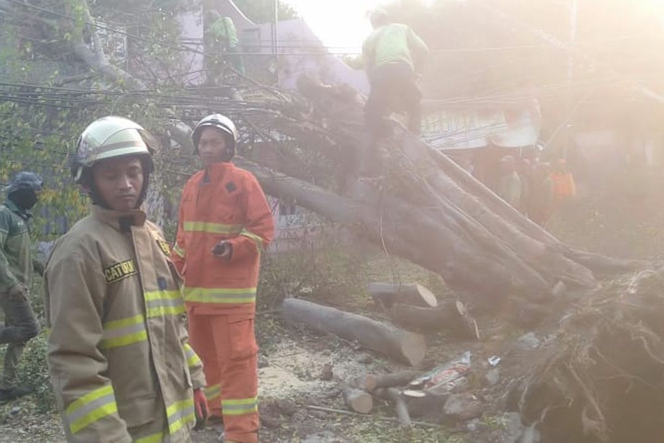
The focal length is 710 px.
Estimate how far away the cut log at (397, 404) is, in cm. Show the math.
Opposite edges: (383, 388), (411, 425)
Physical size: about 30.9 cm
Size in the image = sqrt((411 - 383)^2 + (425 - 388)^2) = 46 px
Depth = focal length * physical size / size in the image = 710 * 30.9 / 46 = 476.9 cm
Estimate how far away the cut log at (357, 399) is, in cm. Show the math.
Opposite edges: (343, 399), (373, 399)
Physical size: about 20.1 cm
Size in the image = 373 - 343 = 30 px
Depth = focal length * physical size / size in the image = 710 * 20.1 / 30 = 475.7 cm
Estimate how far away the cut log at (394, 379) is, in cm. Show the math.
Opposite edges: (373, 381), (422, 374)
Physical size: about 34.4 cm
Size in the image = sqrt((422 - 373)^2 + (381 - 374)^2) = 49 px
Depth = focal length * physical size / size in the image = 710 * 34.4 / 49 = 498.4 cm
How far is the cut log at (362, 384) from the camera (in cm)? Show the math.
Opposite edges: (351, 383), (376, 383)
Physical size: about 17.0 cm
Size in the image = 376 - 351 = 25 px
Depth = focal length * physical size / size in the image = 710 * 17.0 / 25 = 482.8 cm
